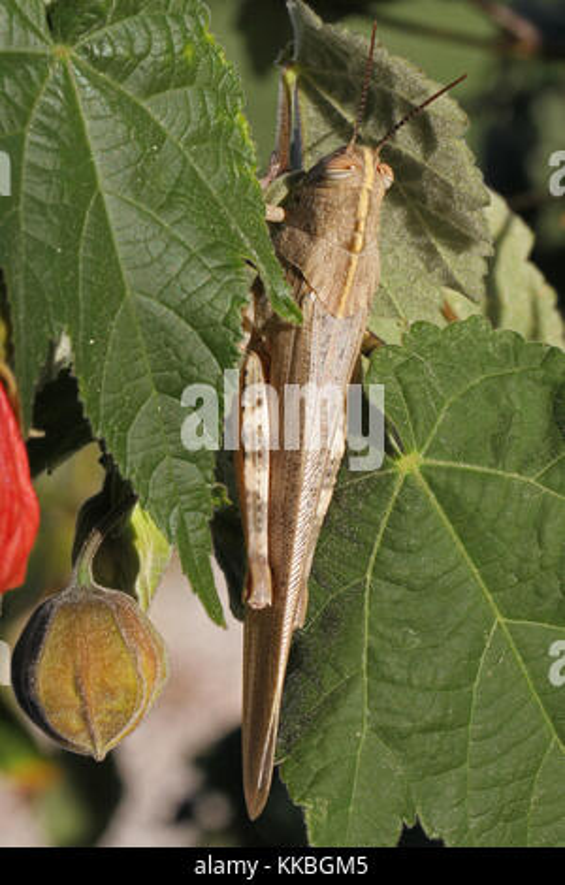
Q: More than 2 centimetres wide: is that true of the brown grasshopper @ (283,362)?
A: Nope
Q: Estimate the actual length of the green seed capsule. Round it. Don't use digits.
A: Two centimetres
Q: How far into the scene is the green seed capsule, counting from the camera? Round it. Don't use digits.
A: Sixteen centimetres
Q: What's your best estimate of how long the brown grasshopper @ (283,362) is? Round it. Don't use digits.
A: Seven centimetres
